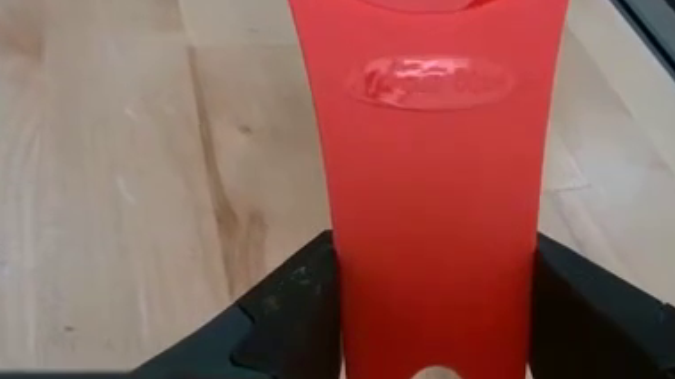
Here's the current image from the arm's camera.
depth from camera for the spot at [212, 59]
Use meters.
0.21 m
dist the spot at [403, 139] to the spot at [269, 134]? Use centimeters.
11 cm
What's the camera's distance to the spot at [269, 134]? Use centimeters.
20 cm
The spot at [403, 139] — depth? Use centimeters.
9 cm
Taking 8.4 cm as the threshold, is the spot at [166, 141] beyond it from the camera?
yes
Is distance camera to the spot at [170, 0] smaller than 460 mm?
yes
